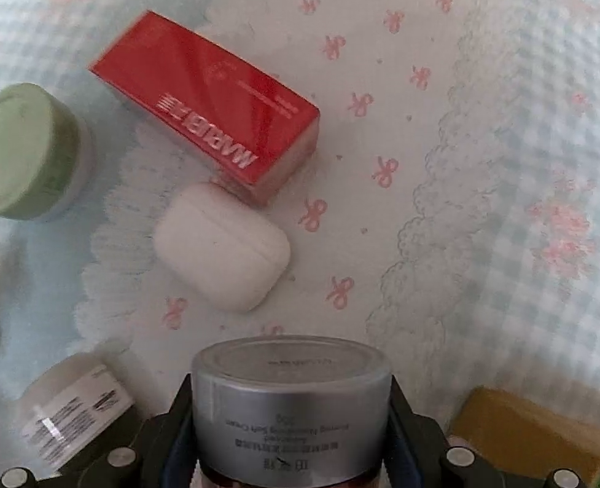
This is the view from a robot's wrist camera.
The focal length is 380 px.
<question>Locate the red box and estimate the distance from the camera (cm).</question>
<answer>column 207, row 105, 15 centimetres</answer>
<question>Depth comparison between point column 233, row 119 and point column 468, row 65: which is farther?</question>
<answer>point column 468, row 65</answer>
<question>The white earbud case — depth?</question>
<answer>16 centimetres</answer>
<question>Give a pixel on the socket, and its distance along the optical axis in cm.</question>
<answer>no socket visible</answer>
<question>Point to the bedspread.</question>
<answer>column 562, row 145</answer>
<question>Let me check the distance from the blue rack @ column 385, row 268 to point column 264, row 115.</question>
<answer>not in this picture</answer>
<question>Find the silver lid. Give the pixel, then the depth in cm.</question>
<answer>column 290, row 410, 8 centimetres</answer>
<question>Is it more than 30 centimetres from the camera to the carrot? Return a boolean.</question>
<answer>no carrot in this image</answer>
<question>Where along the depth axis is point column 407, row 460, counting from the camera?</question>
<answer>8 centimetres</answer>
